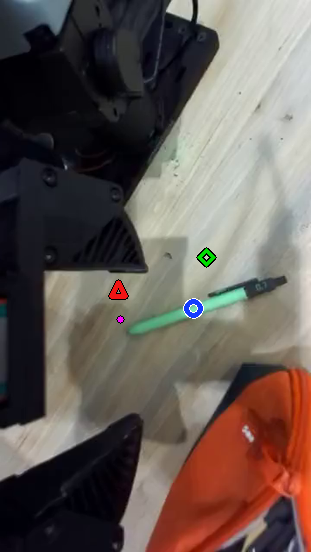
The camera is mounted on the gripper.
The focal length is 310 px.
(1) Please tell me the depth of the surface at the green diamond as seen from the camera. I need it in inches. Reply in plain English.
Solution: The surface at the green diamond lies at roughly 11.2 inches from the camera.
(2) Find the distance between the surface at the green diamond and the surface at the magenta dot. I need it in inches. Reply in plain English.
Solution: The surface at the green diamond and the surface at the magenta dot sit about 4.0 inches from each other.
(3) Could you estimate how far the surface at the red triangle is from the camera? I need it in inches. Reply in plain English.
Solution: The depth of the surface at the red triangle is 12.2 inches.
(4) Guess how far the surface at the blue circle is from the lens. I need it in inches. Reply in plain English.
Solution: From where the picture was taken, the surface at the blue circle is about 11.0 inches away.
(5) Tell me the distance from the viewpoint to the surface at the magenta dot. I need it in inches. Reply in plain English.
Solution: The surface at the magenta dot lies at roughly 12.2 inches from the camera.
